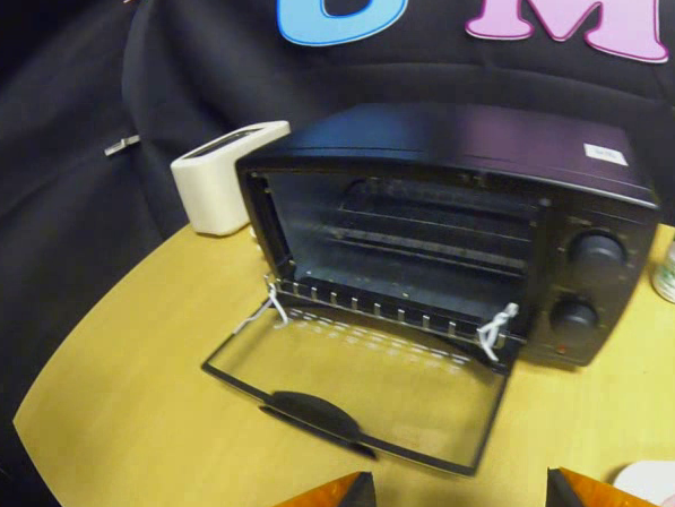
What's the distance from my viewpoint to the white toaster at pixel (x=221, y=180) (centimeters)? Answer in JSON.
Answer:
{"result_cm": 56.6}
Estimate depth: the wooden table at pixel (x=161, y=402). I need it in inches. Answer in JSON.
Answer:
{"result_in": 14.1}
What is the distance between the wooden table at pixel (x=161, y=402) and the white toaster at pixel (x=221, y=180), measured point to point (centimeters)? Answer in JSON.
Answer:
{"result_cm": 37.0}
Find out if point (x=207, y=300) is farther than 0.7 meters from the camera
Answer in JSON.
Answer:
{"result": false}
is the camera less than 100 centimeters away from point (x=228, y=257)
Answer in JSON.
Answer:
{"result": true}
